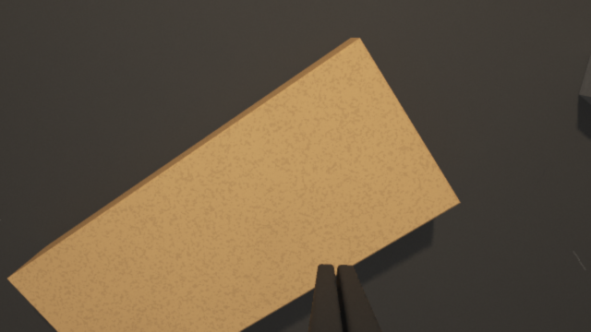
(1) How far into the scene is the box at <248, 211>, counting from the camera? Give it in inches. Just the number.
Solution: 6.1
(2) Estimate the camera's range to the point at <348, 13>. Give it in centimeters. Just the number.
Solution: 16.3
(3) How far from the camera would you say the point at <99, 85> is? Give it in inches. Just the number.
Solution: 6.8
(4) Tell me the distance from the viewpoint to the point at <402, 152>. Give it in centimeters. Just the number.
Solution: 14.9
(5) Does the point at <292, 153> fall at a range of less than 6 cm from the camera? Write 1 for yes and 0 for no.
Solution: 0
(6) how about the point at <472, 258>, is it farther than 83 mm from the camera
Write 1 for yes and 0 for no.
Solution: 1
